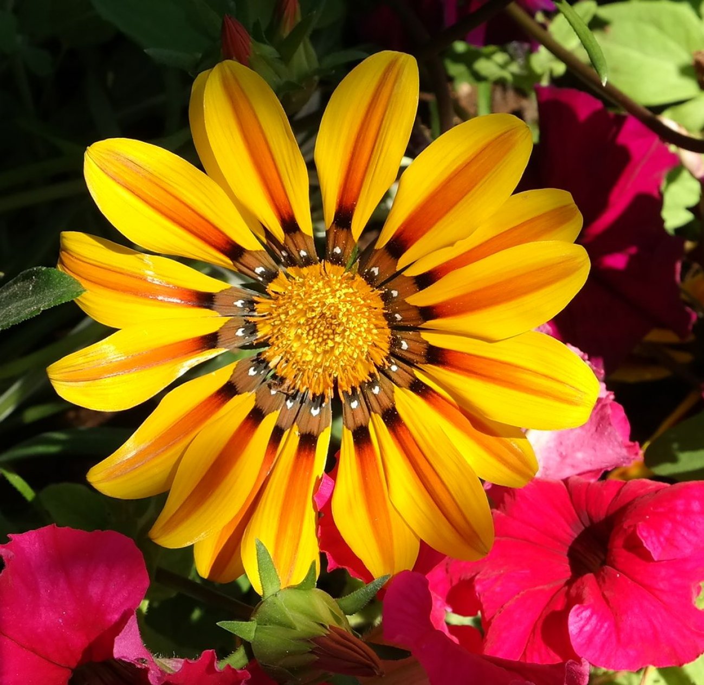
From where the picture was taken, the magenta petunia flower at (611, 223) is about 22 cm away.
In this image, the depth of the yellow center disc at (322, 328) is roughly 18 cm.
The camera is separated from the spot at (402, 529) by 17 cm.
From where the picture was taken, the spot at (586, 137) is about 21 cm away.
